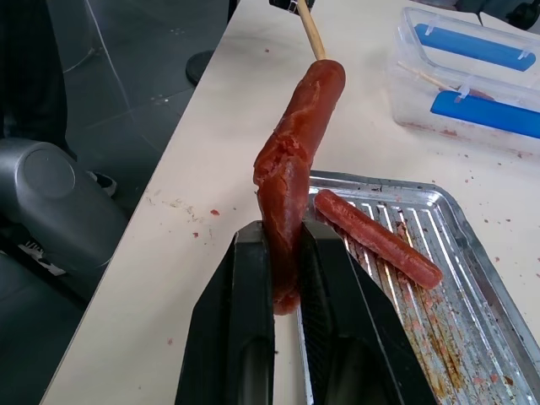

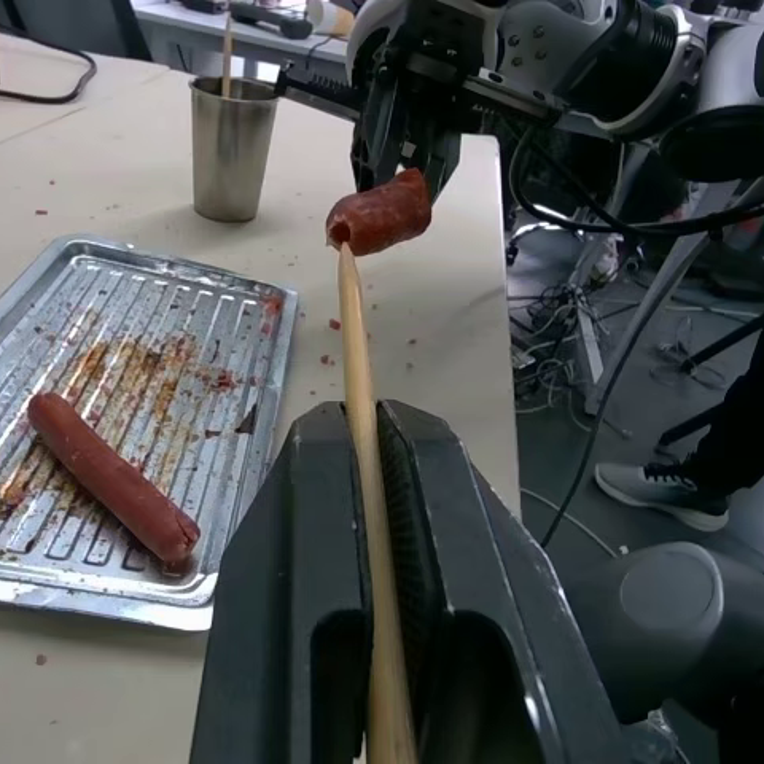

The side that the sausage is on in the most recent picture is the left.
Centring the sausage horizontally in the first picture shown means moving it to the left.
